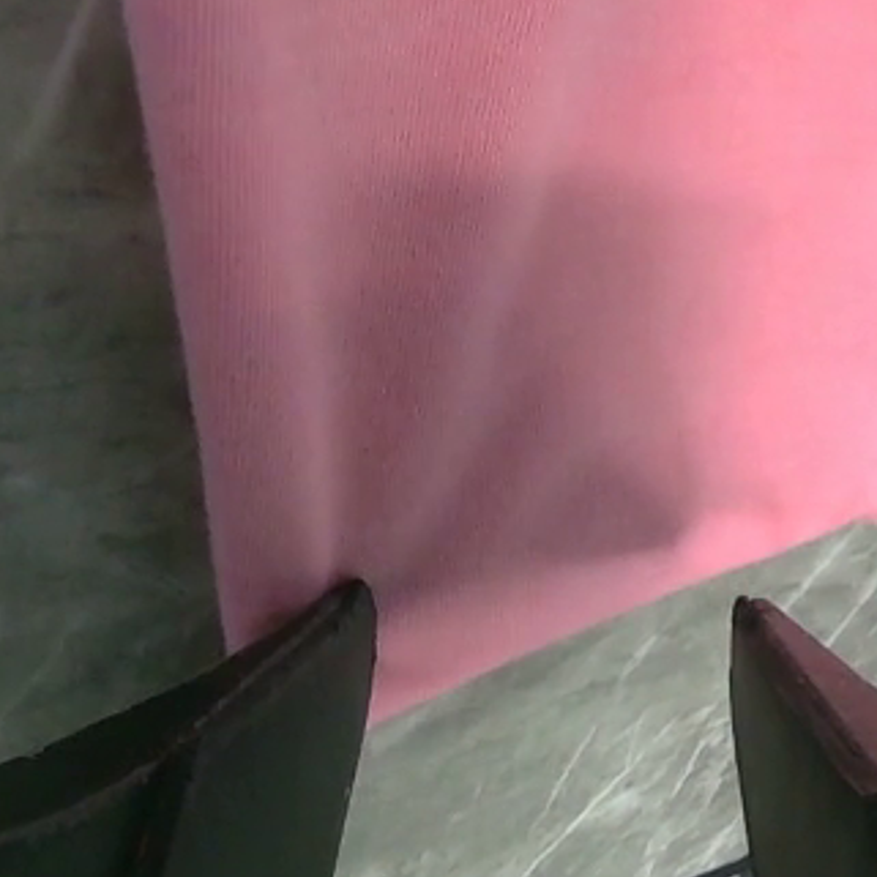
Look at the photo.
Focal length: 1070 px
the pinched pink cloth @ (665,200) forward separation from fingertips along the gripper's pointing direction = 3.4 cm
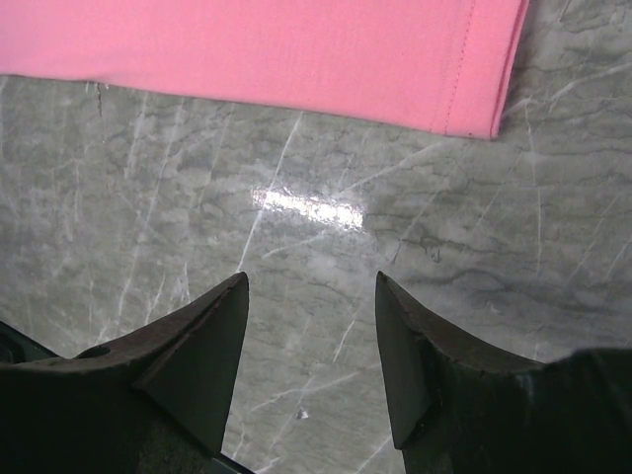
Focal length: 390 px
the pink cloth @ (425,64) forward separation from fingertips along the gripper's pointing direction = 7.1 cm
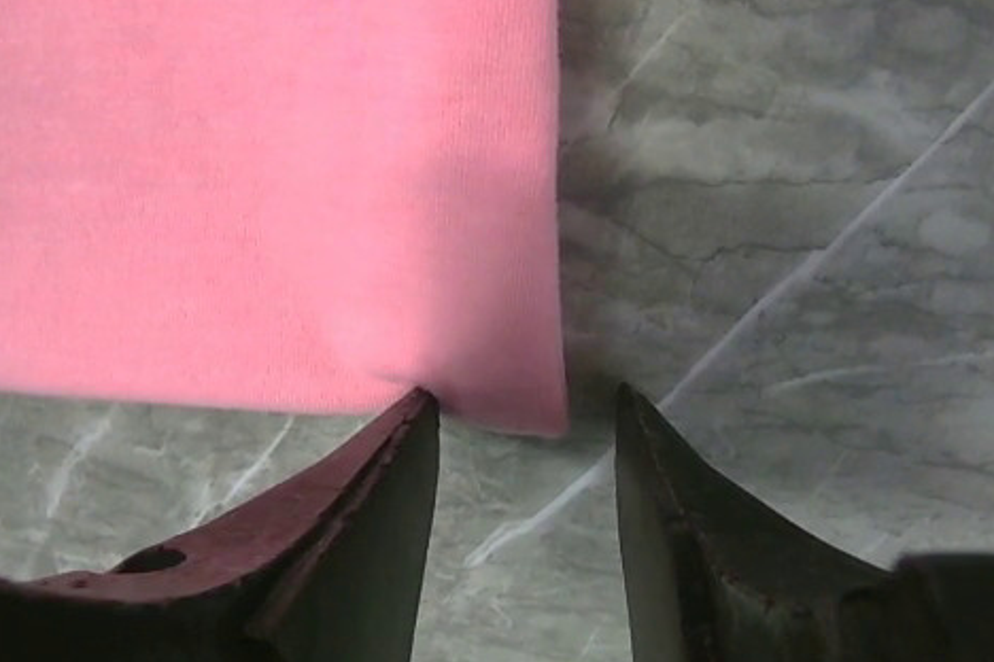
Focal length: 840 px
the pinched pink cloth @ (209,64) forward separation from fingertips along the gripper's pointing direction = 1.8 cm
